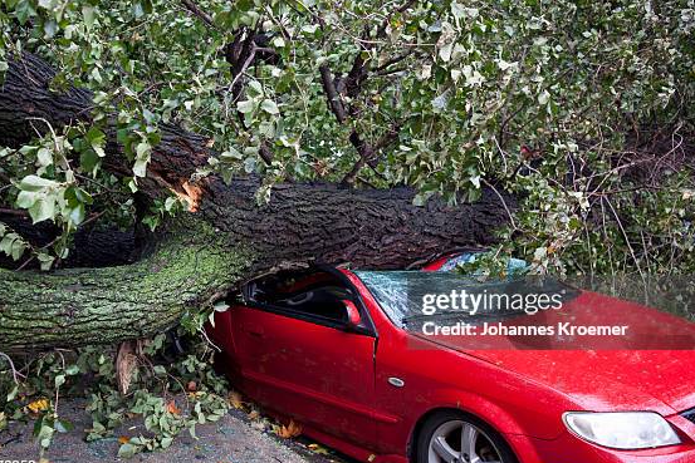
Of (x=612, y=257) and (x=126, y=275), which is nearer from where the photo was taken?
(x=126, y=275)

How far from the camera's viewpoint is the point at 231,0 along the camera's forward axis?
3262 mm

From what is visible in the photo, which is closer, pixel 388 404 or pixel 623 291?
pixel 388 404

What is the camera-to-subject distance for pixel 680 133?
669cm

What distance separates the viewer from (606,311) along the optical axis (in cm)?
453

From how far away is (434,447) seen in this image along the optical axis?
366cm

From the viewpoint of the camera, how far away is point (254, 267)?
15.6 ft

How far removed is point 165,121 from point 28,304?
138 cm

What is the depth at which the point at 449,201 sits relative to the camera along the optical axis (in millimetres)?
4019

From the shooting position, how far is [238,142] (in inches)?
155

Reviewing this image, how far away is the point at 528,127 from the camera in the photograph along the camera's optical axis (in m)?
5.26

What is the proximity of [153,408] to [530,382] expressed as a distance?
90.2 inches

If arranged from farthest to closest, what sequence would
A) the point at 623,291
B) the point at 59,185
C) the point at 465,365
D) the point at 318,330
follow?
the point at 623,291, the point at 318,330, the point at 465,365, the point at 59,185

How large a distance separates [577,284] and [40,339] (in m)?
3.60

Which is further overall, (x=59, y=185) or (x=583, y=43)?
(x=583, y=43)

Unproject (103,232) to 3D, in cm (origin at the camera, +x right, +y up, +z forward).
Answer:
(-202, -1, 580)

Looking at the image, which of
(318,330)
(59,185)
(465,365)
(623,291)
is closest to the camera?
(59,185)

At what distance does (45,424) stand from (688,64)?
6040mm

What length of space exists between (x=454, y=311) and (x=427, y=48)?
62.1 inches

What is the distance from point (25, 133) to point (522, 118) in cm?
337

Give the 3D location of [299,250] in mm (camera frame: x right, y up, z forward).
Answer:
(-335, -132, 4927)

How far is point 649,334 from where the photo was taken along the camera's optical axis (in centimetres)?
413

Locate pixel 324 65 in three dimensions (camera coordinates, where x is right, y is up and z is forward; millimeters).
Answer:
(-156, 1145, 4847)
